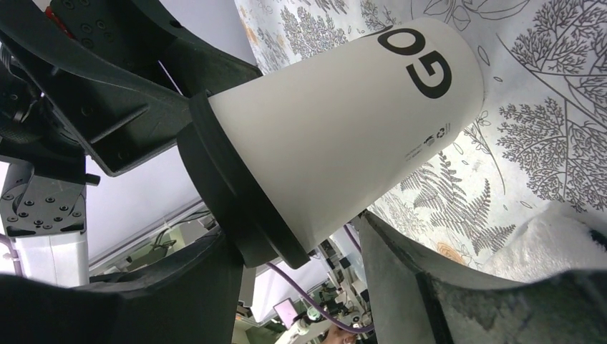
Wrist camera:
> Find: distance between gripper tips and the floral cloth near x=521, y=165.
It's 10.1 cm.
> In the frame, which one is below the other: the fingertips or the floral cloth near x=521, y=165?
In the frame, the fingertips are below the floral cloth near x=521, y=165.
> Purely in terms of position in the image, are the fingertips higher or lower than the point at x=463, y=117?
In the image, the fingertips appear lower than the point at x=463, y=117.
